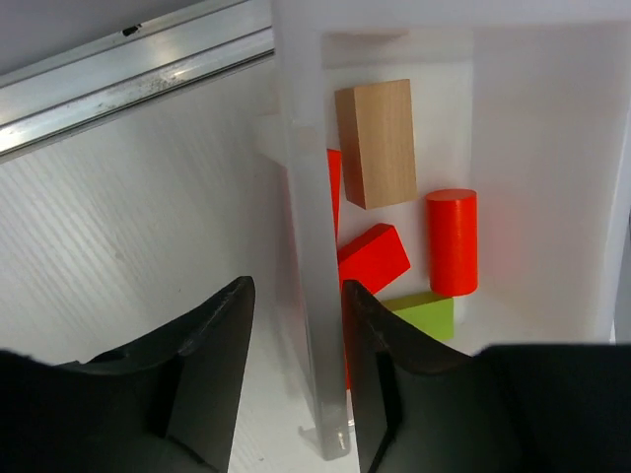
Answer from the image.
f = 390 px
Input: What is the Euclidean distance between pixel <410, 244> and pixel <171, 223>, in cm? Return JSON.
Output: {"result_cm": 12.3}
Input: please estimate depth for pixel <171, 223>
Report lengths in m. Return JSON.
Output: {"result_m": 0.175}
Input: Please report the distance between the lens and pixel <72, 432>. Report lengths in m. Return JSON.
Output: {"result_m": 0.045}
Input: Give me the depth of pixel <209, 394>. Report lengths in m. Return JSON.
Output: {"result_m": 0.091}
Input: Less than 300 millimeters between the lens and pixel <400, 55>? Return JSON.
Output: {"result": true}
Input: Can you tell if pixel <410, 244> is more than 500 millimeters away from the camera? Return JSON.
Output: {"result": false}
